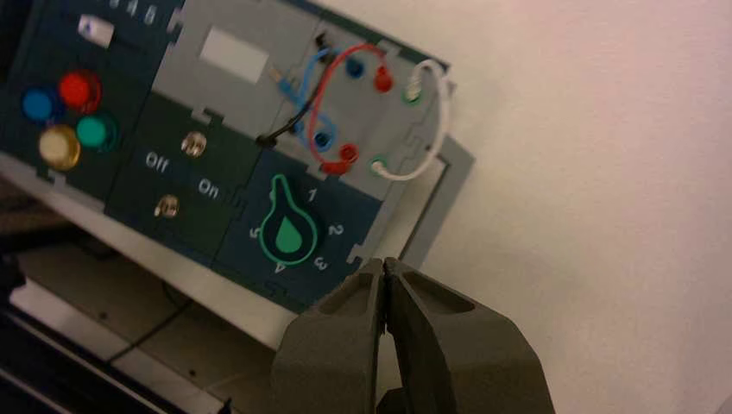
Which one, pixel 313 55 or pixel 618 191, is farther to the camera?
pixel 618 191

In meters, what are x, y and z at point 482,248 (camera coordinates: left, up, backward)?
(-0.116, -0.043, -0.358)

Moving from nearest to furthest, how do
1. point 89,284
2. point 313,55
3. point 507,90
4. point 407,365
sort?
1. point 407,365
2. point 313,55
3. point 507,90
4. point 89,284

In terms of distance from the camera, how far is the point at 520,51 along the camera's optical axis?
33.8 centimetres

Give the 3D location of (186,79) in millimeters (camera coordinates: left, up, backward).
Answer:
(135, 95, -278)

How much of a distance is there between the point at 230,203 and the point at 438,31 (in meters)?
0.244

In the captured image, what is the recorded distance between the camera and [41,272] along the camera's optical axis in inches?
19.61

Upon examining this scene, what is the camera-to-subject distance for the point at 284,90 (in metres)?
0.271

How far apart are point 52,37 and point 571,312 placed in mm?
508

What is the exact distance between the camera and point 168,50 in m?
0.276

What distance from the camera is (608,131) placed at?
338 millimetres

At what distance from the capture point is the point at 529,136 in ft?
1.130

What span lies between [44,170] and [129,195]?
7.5 cm

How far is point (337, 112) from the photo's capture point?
270mm

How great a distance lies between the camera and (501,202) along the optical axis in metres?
0.352

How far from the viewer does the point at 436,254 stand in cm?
36.2

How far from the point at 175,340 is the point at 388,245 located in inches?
15.19

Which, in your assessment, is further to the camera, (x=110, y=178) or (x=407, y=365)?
(x=110, y=178)

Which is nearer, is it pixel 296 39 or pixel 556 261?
pixel 296 39

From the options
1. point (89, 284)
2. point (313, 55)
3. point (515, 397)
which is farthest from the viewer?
point (89, 284)

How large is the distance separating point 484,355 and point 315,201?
8.59 inches

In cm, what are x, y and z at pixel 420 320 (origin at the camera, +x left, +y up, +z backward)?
(-1.3, -2.7, -8.6)

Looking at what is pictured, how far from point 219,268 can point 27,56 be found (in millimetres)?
223
